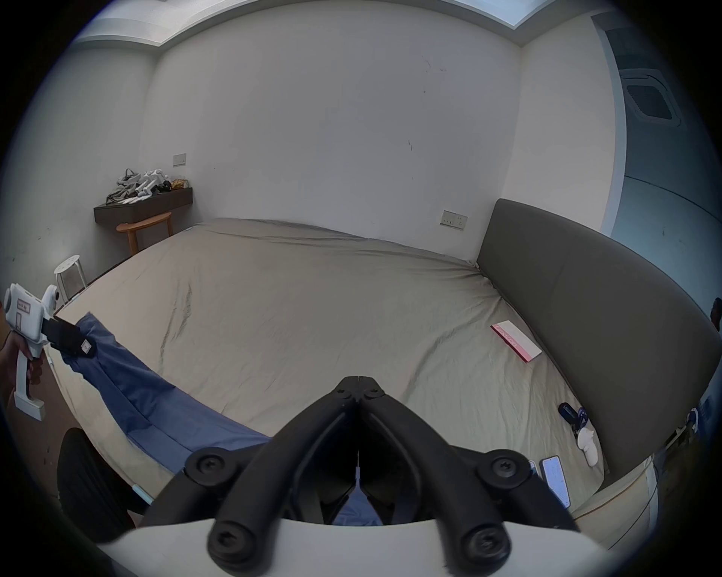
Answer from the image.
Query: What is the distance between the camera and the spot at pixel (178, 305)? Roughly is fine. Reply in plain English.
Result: It's roughly 0.52 m from the lens.
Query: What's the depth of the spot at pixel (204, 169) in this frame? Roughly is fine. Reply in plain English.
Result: Around 1.19 m.
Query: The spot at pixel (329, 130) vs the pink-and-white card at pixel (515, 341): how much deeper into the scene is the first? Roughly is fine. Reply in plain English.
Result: Approximately 0.41 m.
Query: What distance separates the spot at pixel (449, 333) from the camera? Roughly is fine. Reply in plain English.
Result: About 0.66 m.
